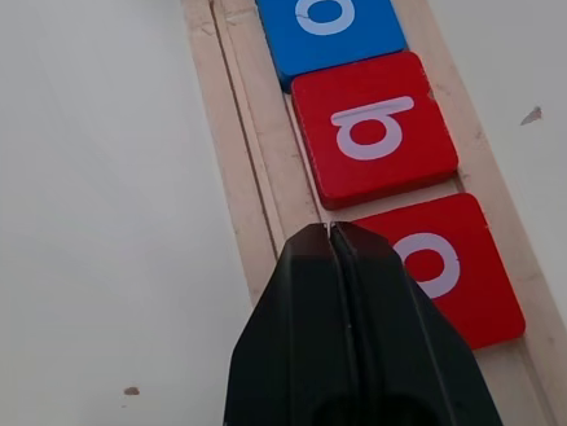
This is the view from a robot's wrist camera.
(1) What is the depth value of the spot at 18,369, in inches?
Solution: 4.1 inches.
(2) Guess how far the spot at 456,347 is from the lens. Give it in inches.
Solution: 2.7 inches.
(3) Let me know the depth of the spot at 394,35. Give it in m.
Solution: 0.111 metres.
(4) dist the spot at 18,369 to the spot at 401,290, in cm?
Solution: 8.0 centimetres.
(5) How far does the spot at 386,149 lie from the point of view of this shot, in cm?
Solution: 10.4 centimetres.
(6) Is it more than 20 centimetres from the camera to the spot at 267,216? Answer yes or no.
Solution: No.
